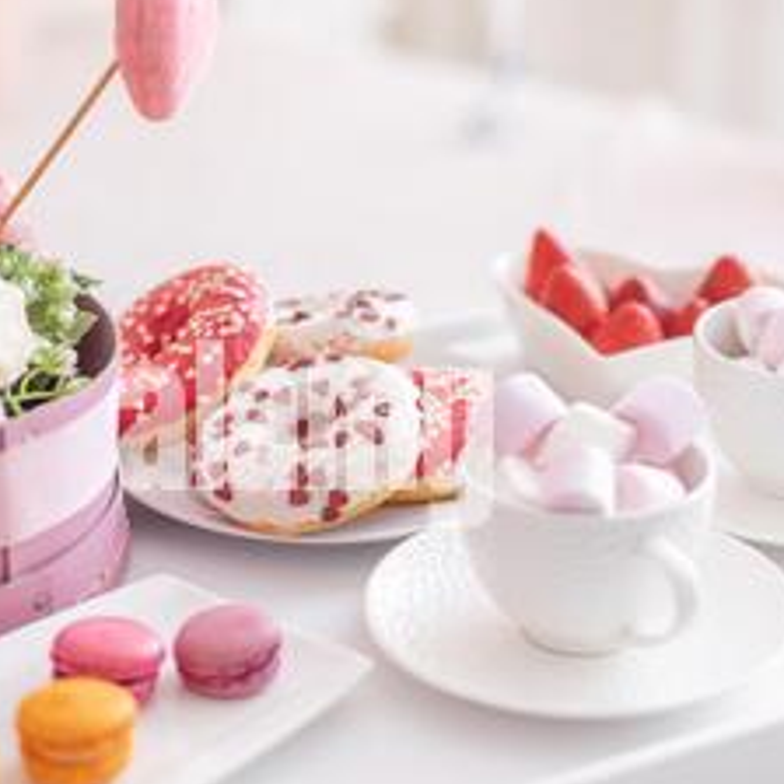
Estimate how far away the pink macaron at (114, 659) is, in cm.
88.8
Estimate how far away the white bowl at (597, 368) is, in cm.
118.1
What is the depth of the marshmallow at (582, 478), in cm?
88.9
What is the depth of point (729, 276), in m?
1.208
